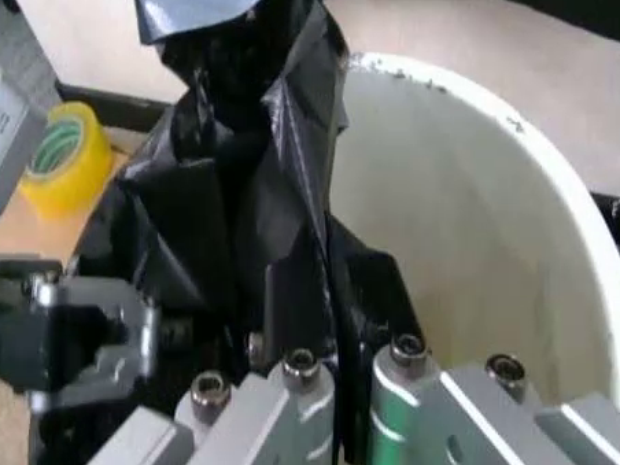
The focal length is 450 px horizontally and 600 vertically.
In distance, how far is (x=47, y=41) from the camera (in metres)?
0.652

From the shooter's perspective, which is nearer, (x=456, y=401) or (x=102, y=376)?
(x=456, y=401)

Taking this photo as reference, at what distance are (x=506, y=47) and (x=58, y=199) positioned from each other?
52.5cm

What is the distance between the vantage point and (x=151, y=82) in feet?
1.948

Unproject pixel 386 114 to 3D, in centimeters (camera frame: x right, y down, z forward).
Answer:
(4.2, -4.9, 25.3)

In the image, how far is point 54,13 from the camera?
0.598 meters

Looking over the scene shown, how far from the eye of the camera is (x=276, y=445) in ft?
0.247

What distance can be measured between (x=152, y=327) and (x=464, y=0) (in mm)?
311

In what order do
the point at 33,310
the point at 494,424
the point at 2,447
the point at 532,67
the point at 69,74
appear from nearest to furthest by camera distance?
the point at 494,424
the point at 33,310
the point at 532,67
the point at 2,447
the point at 69,74

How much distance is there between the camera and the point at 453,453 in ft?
0.266

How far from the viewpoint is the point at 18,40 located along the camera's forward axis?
0.944 m

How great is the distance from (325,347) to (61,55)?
0.715 meters

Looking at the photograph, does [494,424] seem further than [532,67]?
No

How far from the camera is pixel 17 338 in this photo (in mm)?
187

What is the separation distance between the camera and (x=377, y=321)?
0.101m

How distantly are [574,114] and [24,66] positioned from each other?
985 mm

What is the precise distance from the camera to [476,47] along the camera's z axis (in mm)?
388

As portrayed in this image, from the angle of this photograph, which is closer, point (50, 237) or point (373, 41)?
point (373, 41)

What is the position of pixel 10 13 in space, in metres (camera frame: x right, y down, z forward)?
(-0.710, -0.390, 1.001)

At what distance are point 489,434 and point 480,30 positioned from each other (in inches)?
14.20

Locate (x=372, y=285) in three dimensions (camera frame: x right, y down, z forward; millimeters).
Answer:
(15, 10, 110)

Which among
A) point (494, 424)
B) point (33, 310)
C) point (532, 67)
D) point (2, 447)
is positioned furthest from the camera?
point (2, 447)

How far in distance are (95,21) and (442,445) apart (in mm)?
624
